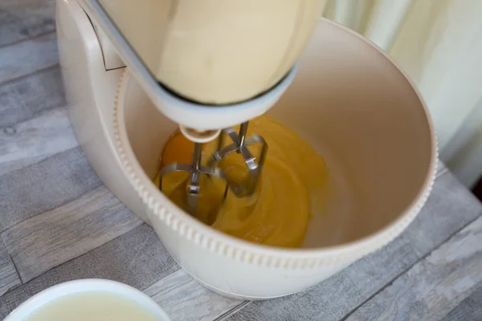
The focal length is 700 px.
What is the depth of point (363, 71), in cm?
55.5
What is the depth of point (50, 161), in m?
0.618
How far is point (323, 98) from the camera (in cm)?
59.4
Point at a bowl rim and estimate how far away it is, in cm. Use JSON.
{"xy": [255, 249], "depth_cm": 43.0}
